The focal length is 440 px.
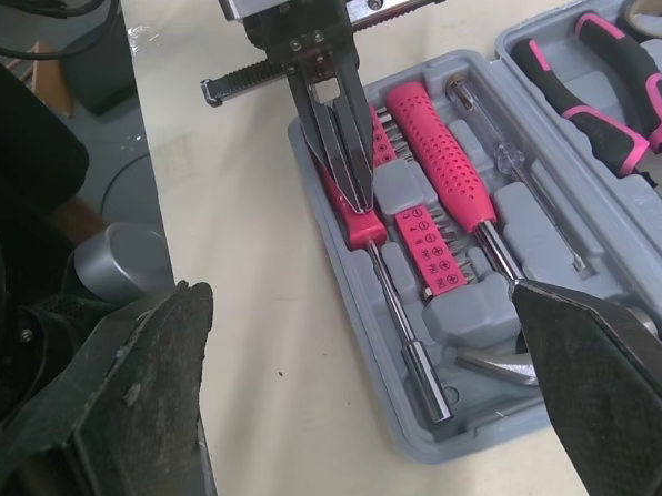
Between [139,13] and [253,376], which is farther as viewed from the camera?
[139,13]

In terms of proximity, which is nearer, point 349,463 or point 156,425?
point 156,425

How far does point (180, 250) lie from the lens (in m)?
0.256

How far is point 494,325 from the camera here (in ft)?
0.577

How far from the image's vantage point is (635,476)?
61 mm

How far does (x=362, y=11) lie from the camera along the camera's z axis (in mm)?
184

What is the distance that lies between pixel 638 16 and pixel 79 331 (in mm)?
422

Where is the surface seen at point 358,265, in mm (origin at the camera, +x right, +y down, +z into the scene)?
(13, 8, 201)

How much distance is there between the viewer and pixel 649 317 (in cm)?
15.9

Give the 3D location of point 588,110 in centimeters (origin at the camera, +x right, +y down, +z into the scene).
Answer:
(12.6, -6.8, 20.9)

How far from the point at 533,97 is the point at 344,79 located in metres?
0.103

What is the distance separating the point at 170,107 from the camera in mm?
325

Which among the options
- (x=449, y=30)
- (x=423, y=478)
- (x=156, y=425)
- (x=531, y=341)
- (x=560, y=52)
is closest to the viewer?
(x=156, y=425)

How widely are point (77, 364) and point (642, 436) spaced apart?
0.265 feet

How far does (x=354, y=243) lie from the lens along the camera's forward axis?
0.680 feet

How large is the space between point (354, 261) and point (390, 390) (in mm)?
60

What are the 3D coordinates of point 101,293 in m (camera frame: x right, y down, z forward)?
(-0.194, 0.039, 0.365)

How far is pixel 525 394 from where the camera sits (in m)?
0.161

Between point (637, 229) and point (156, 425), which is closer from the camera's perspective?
point (156, 425)

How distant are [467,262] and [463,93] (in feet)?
0.334

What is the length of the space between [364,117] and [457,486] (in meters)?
0.161

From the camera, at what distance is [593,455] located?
0.071 meters

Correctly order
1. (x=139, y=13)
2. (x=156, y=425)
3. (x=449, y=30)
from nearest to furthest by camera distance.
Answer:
(x=156, y=425), (x=449, y=30), (x=139, y=13)
